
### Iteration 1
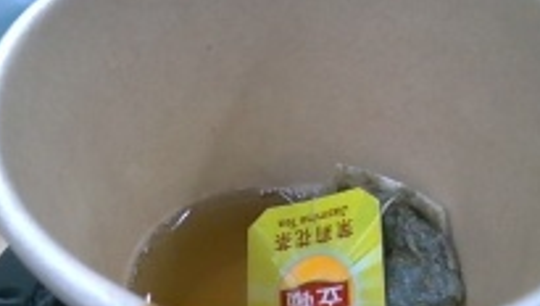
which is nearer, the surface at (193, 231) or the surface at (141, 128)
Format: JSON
{"result": "surface at (141, 128)"}
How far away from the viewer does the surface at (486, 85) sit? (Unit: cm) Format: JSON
{"result_cm": 9.0}
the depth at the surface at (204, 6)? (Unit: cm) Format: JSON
{"result_cm": 9.5}

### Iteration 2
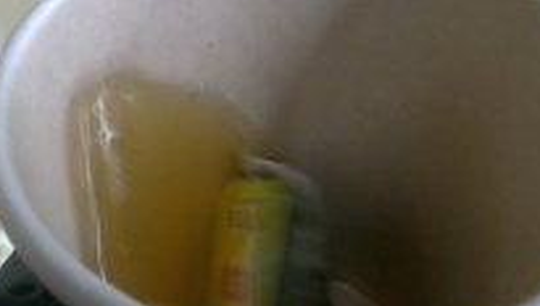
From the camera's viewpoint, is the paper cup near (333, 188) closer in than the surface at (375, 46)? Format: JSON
{"result": false}
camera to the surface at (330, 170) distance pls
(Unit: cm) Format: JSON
{"result_cm": 13.0}
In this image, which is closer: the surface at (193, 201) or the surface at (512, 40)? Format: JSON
{"result": "surface at (512, 40)"}
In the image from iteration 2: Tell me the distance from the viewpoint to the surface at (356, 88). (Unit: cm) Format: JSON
{"result_cm": 11.1}

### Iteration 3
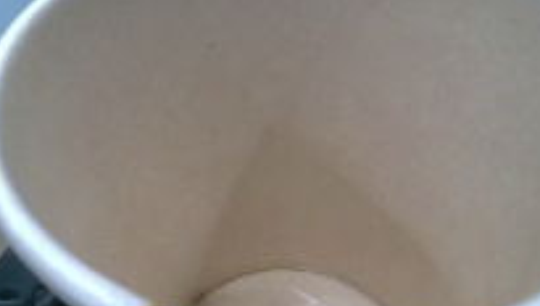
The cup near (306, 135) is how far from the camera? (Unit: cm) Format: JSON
{"result_cm": 12.2}
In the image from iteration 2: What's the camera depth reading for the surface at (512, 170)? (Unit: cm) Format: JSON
{"result_cm": 8.7}
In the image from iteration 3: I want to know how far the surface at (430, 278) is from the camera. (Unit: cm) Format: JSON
{"result_cm": 11.7}
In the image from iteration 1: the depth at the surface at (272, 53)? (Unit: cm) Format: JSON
{"result_cm": 10.9}
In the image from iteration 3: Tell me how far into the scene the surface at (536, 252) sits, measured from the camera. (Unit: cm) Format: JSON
{"result_cm": 7.8}
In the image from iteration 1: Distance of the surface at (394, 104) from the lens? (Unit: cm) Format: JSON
{"result_cm": 10.9}
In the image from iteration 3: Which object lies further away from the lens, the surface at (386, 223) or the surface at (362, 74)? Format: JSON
{"result": "surface at (386, 223)"}
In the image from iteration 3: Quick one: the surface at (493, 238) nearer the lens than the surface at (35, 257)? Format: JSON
{"result": false}
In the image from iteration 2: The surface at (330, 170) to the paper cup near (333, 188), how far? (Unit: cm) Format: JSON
{"result_cm": 0.6}
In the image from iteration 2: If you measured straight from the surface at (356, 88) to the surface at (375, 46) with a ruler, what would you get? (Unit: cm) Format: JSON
{"result_cm": 1.1}
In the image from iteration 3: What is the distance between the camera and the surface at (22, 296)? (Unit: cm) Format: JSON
{"result_cm": 6.7}
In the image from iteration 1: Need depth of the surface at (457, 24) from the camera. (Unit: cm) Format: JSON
{"result_cm": 9.2}
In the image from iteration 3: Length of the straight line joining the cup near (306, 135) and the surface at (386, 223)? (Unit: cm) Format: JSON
{"result_cm": 2.7}
